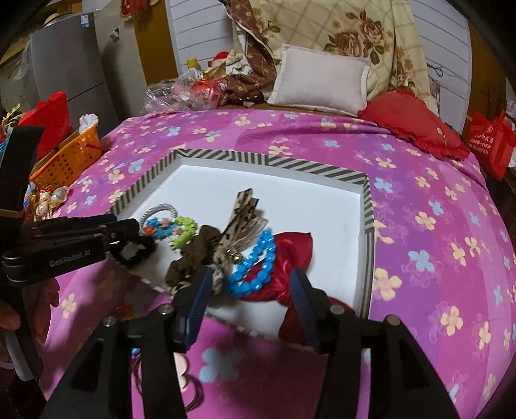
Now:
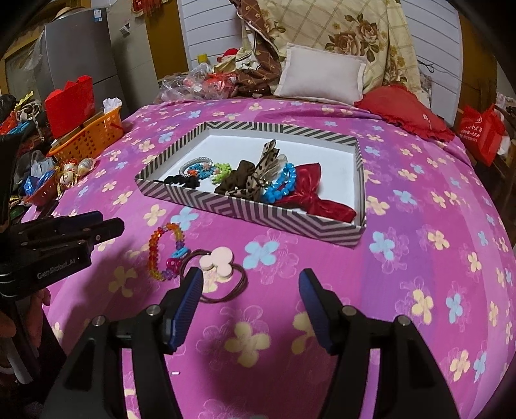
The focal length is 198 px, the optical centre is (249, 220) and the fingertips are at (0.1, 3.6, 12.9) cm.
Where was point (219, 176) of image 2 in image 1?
[179, 239]
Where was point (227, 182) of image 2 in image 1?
[179, 264]
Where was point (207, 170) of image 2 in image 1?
[167, 227]
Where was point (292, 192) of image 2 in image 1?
[266, 284]
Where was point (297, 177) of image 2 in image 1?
[277, 255]
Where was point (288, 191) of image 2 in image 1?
[261, 284]
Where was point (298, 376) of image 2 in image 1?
out of view
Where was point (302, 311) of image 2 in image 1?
out of view
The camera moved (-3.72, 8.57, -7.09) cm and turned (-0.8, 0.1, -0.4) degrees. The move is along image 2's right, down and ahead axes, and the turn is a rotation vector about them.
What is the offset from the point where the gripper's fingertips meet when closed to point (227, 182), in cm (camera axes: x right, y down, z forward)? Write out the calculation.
Same point in image 1: (179, 264)
Lens distortion: small
With the camera's turn undone = (179, 264) rotated by (0.8, -0.1, 0.4) degrees = (179, 261)
Disparity in y = 261 - 182 = 79 px
Pixels from centre = 261 - 220 = 41 px
Depth = (focal length * move down - pixels from centre * move ahead) / disparity = (198 * 8.57 - 41 * (-7.09)) / 79 = (1696.86 - (-290.69)) / 79 = 1987.55 / 79 = 25.2 cm
Right of the camera ~ -2.8 cm
Down from the camera ~ -5.0 cm
From the fingertips = (right, down, depth) - fingertips = (-2.8, -5.0, 25.2) - (0.1, 3.6, 12.9) = (-2.9, -8.6, 12.3) cm
Would closing now pinch that exact spot? no
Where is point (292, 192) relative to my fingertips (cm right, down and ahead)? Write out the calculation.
Same point in image 1: (266, 284)
Lens distortion: small
With the camera's turn undone = (266, 284) rotated by (0.8, -0.1, 0.4) degrees = (265, 281)
Disparity in y = 281 - 192 = 89 px
Pixels from centre = 281 - 220 = 61 px
Depth = (focal length * move down - pixels from centre * move ahead) / disparity = (198 * 8.57 - 61 * (-7.09)) / 89 = (1696.86 - (-432.49)) / 89 = 2129.35 / 89 = 23.9 cm
Right of the camera ~ 5.3 cm
Down from the camera ~ -3.5 cm
From the fingertips = (right, down, depth) - fingertips = (5.3, -3.5, 23.9) - (0.1, 3.6, 12.9) = (5.2, -7.1, 11.0) cm
Would closing now pinch that exact spot? no
